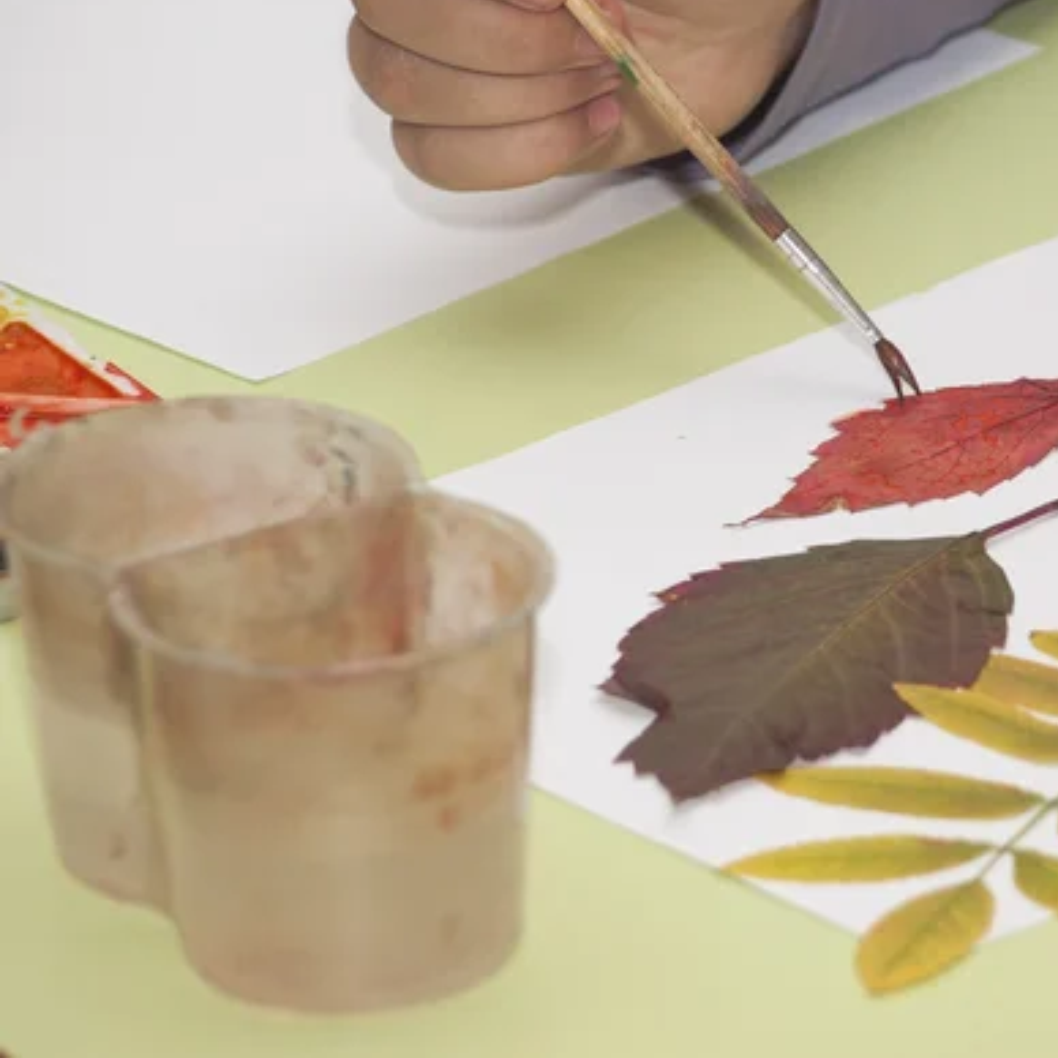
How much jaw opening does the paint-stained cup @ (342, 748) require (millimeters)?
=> about 73mm
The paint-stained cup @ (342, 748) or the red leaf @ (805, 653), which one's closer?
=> the paint-stained cup
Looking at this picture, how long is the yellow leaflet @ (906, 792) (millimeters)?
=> about 45mm
